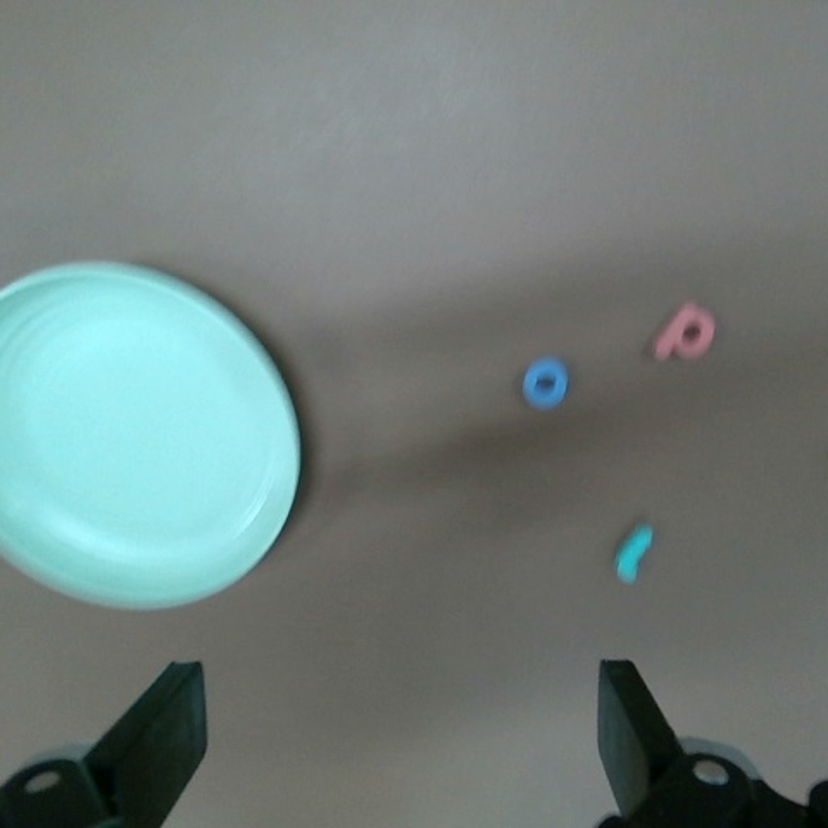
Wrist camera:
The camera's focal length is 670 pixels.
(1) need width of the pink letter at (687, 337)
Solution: 2.6cm.
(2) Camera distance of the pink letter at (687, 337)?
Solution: 37.7cm.
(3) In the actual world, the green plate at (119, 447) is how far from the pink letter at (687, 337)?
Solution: 33.3cm.
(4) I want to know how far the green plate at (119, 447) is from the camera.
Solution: 38.8cm.
